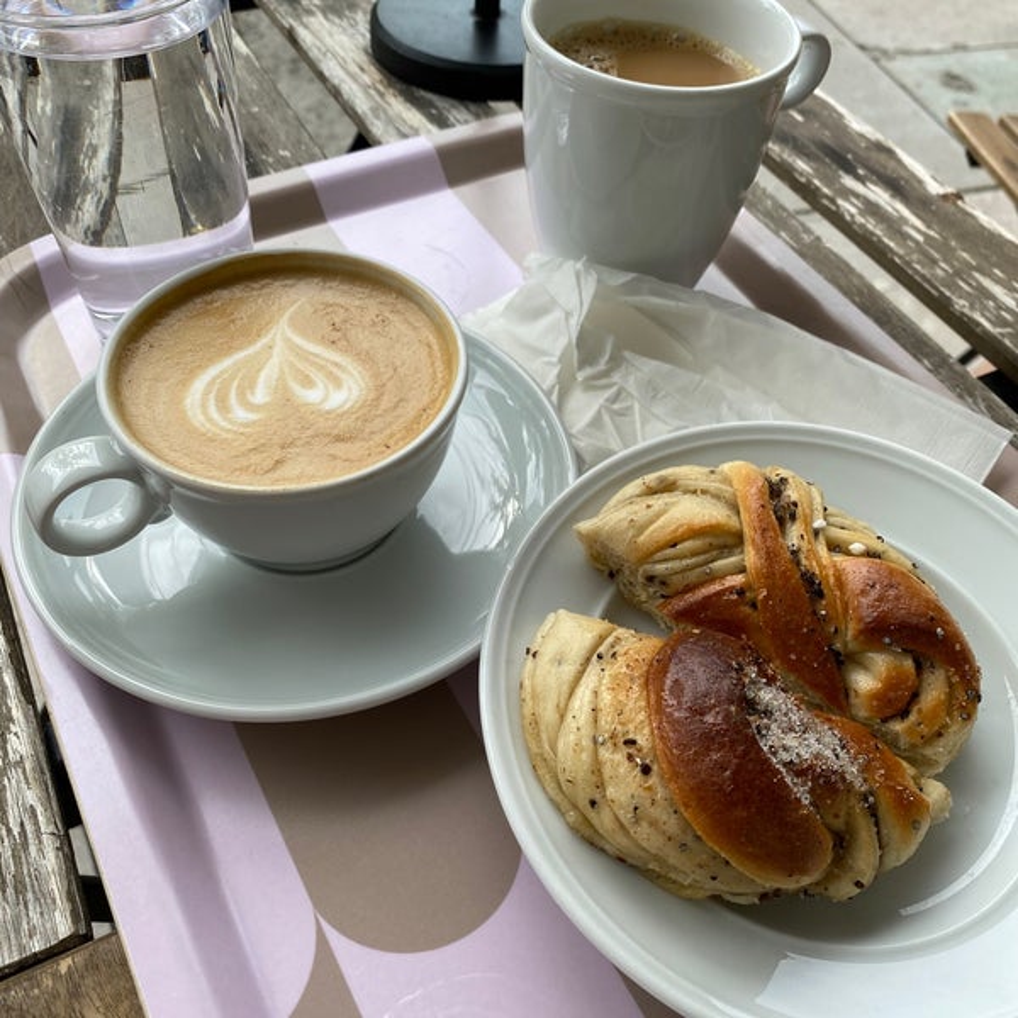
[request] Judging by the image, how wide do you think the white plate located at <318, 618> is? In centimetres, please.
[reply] 15.1
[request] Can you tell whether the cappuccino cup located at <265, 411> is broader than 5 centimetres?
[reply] Yes
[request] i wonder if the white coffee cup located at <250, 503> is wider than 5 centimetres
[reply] Yes
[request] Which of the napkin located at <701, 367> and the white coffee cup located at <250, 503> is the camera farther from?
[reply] napkin
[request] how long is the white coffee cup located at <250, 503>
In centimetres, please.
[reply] 12.5
